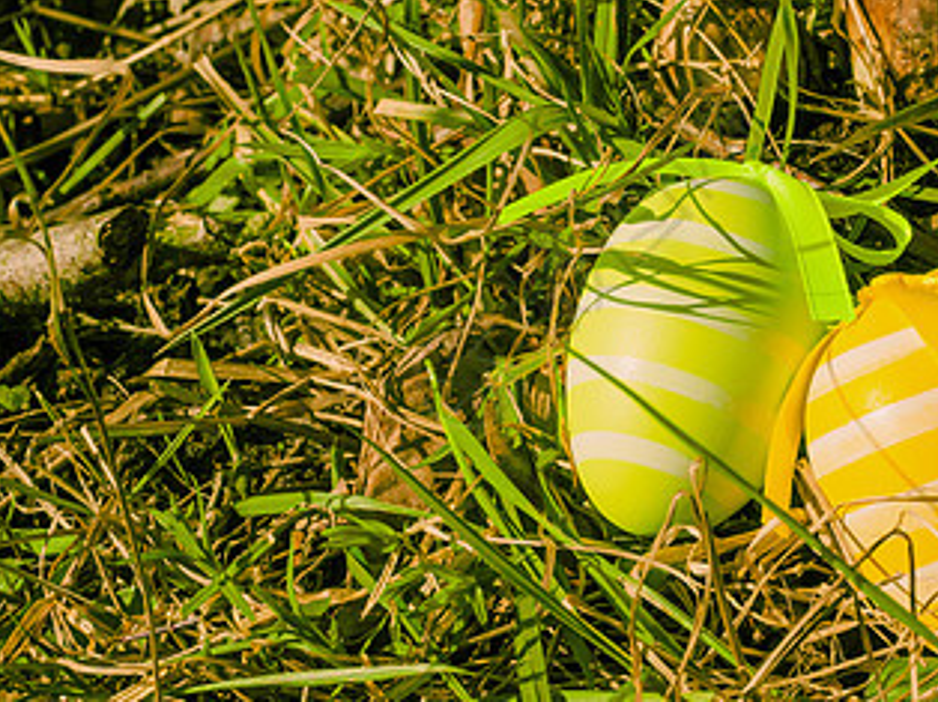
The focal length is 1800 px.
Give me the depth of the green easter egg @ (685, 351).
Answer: It's roughly 28.0cm from the lens.
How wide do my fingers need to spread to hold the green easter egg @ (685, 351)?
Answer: Somewhere near 3.5cm.
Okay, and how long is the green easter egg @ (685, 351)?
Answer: I'd guess 5.7cm.
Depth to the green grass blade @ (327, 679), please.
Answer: Roughly 28.9cm.
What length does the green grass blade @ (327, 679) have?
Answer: Estimated 4.4cm.
